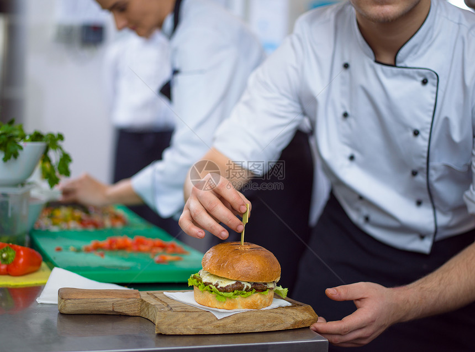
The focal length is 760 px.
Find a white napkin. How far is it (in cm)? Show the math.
Pixel: (216, 311)
Endpoints: (163, 293), (290, 304)
Size in pixels = sqrt((290 - 163)^2 + (304 - 293)^2) = 127 px
Real size: about 17.5 cm
Depth = focal length * real size / size in pixels = 760 * 17.5 / 127 = 104.7 cm
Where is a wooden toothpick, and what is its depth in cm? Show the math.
Pixel: (244, 223)
Endpoints: (241, 245), (248, 203)
Size in pixels = sqrt((248 - 241)^2 + (245 - 203)^2) = 43 px
Real size: about 5.8 cm
Depth = focal length * real size / size in pixels = 760 * 5.8 / 43 = 102.5 cm
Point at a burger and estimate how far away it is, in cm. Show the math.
Pixel: (237, 277)
Endpoints: (188, 280), (279, 274)
Size in pixels = sqrt((279 - 188)^2 + (280 - 274)^2) = 91 px
Real size: about 12.5 cm
Depth = focal length * real size / size in pixels = 760 * 12.5 / 91 = 104.4 cm
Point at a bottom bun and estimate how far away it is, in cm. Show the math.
Pixel: (233, 302)
Endpoints: (194, 299), (272, 302)
Size in pixels = sqrt((272 - 194)^2 + (302 - 299)^2) = 78 px
Real size: about 10.4 cm
Depth = focal length * real size / size in pixels = 760 * 10.4 / 78 = 101.3 cm
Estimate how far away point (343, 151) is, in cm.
136.3
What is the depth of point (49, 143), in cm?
137.3
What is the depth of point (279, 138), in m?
1.330
